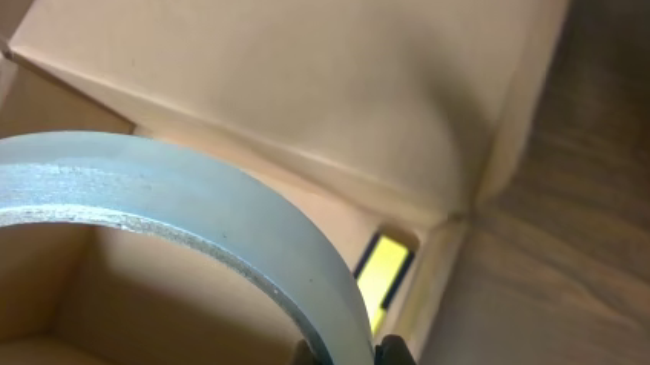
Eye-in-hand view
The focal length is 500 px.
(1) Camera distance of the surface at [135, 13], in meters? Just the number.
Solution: 0.204
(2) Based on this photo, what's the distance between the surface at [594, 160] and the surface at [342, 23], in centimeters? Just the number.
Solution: 15.9
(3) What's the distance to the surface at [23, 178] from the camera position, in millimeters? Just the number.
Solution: 76
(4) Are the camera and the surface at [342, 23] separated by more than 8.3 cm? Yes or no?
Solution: Yes
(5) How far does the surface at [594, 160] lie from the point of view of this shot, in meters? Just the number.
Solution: 0.259
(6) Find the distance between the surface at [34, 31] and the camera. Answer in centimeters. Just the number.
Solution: 20.7
